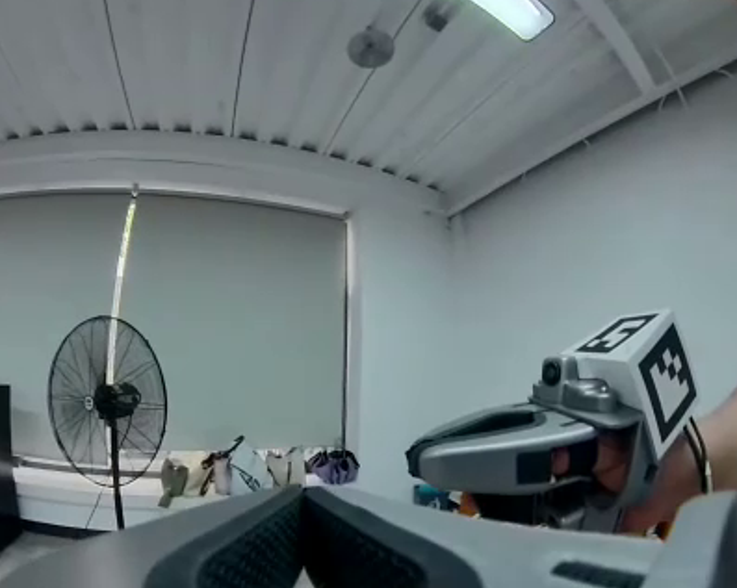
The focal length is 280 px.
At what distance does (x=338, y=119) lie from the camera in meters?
1.926

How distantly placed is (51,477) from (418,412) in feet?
9.311

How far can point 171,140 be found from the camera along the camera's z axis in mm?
1663

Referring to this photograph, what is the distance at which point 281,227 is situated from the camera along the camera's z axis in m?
2.221

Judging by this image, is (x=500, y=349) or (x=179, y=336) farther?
(x=500, y=349)

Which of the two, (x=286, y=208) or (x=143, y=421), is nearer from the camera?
(x=143, y=421)

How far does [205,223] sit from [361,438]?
202.5 centimetres

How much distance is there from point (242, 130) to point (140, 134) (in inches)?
30.10

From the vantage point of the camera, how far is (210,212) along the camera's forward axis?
1.966 m

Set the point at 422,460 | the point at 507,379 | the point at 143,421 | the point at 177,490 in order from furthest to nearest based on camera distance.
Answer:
the point at 507,379
the point at 177,490
the point at 143,421
the point at 422,460

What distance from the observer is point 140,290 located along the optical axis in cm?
156.6

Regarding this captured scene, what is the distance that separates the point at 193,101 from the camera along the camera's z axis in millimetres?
1506

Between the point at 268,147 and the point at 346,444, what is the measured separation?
7.902ft

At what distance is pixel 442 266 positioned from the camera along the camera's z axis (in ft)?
8.897

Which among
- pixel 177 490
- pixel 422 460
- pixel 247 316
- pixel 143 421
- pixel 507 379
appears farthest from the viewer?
pixel 507 379

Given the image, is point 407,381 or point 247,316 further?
point 407,381

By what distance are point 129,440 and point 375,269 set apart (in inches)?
80.74

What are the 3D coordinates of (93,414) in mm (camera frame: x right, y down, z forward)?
(-1245, 514, 814)

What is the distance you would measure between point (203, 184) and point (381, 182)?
1461 millimetres

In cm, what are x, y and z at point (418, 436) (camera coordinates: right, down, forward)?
(45.1, 114.1, 213.6)

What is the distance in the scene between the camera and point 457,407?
240.3 centimetres

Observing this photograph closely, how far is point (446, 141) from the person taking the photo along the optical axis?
2.188 m

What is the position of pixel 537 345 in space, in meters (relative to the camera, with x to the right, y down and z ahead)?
(1.269, 0.339, 2.018)
